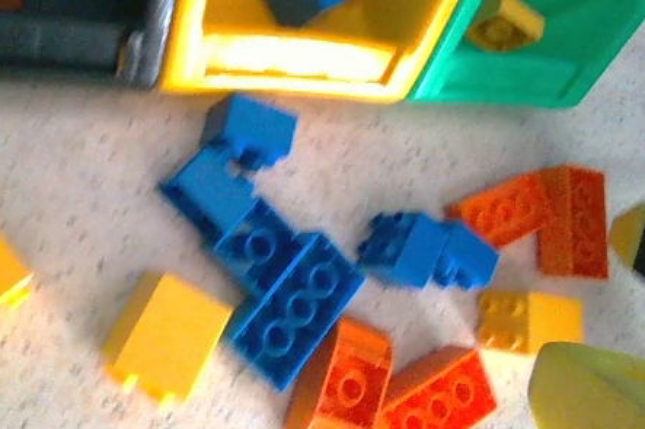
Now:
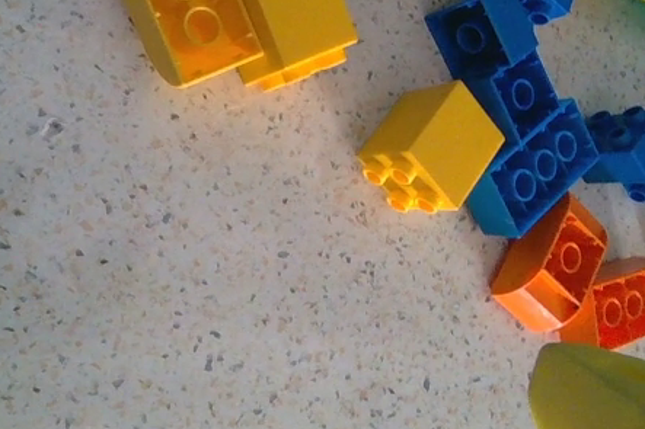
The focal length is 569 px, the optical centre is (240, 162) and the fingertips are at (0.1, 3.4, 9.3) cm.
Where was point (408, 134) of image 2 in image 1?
[121, 340]
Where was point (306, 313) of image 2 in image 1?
out of view
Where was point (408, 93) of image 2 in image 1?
[144, 274]
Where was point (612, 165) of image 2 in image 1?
[389, 275]
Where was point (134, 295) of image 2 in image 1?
out of view
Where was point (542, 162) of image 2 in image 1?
[297, 305]
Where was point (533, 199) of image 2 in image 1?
[292, 348]
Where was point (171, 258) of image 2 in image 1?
out of view
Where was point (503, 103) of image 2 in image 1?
[237, 264]
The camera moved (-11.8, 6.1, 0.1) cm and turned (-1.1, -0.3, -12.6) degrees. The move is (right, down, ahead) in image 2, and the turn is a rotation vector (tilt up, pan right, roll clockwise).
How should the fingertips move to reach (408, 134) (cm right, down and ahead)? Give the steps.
Same point in image 1: (121, 340)
Lens distortion: small
With the camera's turn undone = (121, 340) rotated by (1.1, 0.3, 12.6) degrees = (90, 298)
Shift in x = 90 − 408 = -318 px
Pixels from centre = 90 − 240 = -150 px
Depth = (focal length × move right − pixels from centre × move ahead) ÷ shift = (569 × (-11.8) − (-150) × 0.1) ÷ (-318) = (-6714.2 − (-15)) ÷ (-318) = -6699.2 ÷ (-318) = 21.1 cm
Right of the camera = (x − centre x) × depth ÷ focal length = (408 − 240) × 21.1 ÷ 569 = 6.2 cm
Down from the camera = (y − centre y) × depth ÷ focal length = (134 − 162) × 21.1 ÷ 569 = -1.0 cm
From the fingertips = (right, down, depth) − fingertips = (6.2, -1.0, 21.1) − (0.1, 3.4, 9.3) = (6.1, -4.4, 11.8) cm
Would the fingertips close on that exact spot? no
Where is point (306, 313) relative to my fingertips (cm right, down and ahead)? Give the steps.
Same point in image 1: out of view, so can't triangulate
Estimated depth ≈ 21.6 cm
Right of the camera = (x − centre x) × depth ÷ focal length = (306 − 240) × 21.6 ÷ 569 = 2.5 cm
Down from the camera = (y − centre y) × depth ÷ focal length = (313 − 162) × 21.6 ÷ 569 = 5.7 cm
From the fingertips = (right, down, depth) − fingertips = (2.5, 5.7, 21.6) − (0.1, 3.4, 9.3) = (2.4, 2.3, 12.3) cm
Would the fingertips close on that exact spot? no
